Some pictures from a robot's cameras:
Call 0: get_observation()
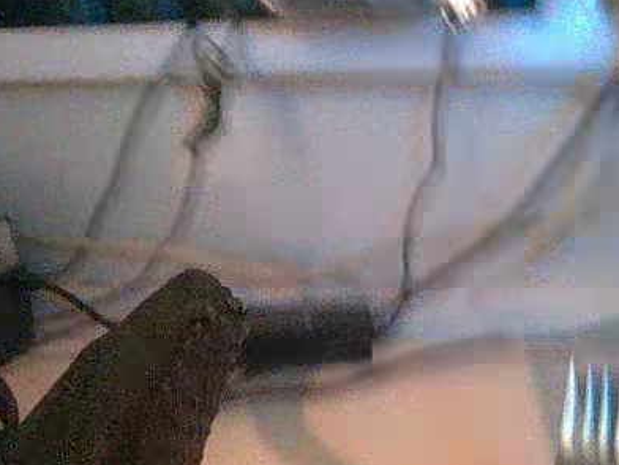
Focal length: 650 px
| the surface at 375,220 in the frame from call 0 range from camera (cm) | 49 |
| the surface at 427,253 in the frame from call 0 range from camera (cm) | 48 |
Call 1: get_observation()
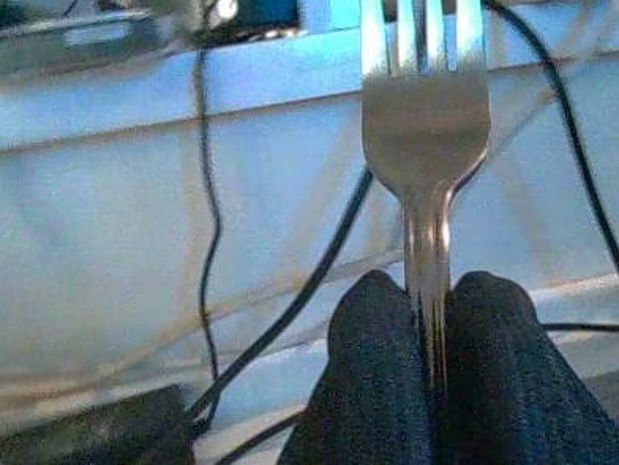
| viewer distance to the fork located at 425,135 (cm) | 11 |
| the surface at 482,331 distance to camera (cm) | 8 |
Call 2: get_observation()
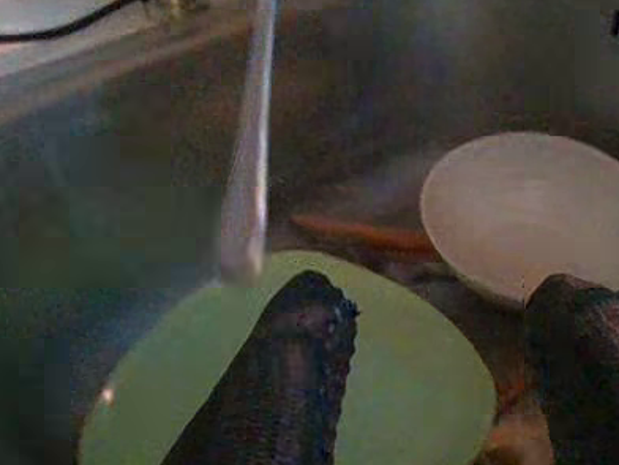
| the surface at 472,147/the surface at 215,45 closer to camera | surface at 215,45 |
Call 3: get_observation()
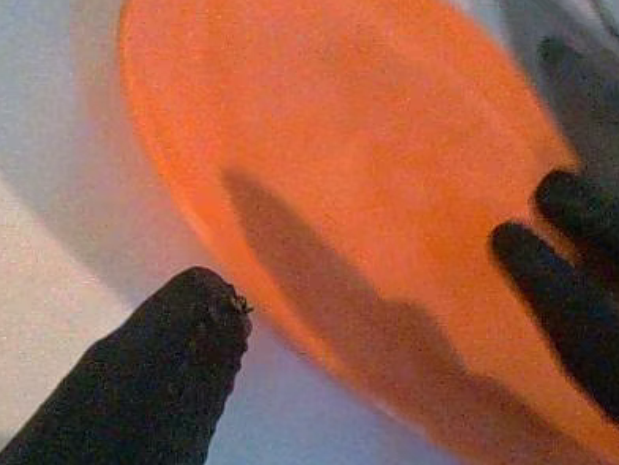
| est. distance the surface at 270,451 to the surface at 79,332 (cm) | 5 |
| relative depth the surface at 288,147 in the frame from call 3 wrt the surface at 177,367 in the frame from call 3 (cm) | 12 |
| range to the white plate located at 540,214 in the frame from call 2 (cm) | 47 |
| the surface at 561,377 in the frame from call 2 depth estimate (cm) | 8 |
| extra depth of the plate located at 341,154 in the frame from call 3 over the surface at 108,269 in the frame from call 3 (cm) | 7 |
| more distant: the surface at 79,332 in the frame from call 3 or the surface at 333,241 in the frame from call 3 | surface at 333,241 in the frame from call 3 |
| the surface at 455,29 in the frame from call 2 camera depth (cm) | 51 |
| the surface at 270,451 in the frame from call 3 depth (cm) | 14 |
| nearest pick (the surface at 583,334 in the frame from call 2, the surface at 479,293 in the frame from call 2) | surface at 583,334 in the frame from call 2 |
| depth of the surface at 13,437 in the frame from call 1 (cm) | 41 |
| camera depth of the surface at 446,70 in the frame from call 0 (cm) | 44 |
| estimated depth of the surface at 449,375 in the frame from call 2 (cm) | 37 |
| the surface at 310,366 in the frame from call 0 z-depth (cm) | 46 |
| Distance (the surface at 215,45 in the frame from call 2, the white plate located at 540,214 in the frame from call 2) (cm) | 26 |
